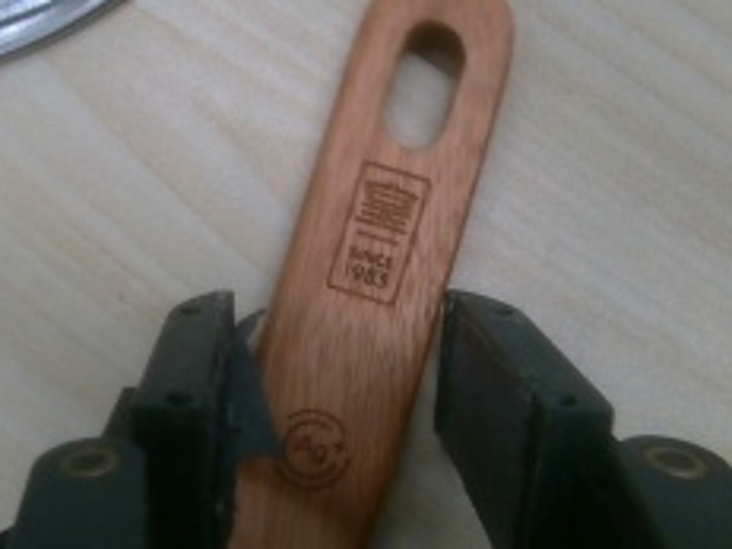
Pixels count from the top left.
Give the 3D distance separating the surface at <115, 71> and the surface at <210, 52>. 1.7 cm
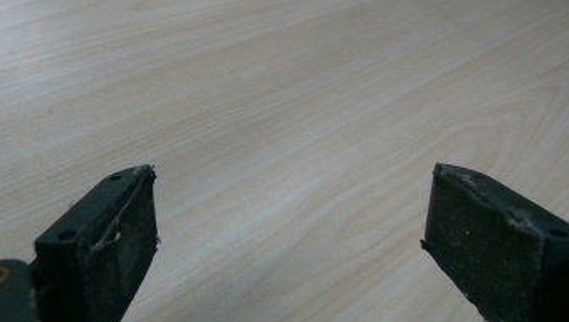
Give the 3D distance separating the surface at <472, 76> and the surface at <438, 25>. 5.5 cm
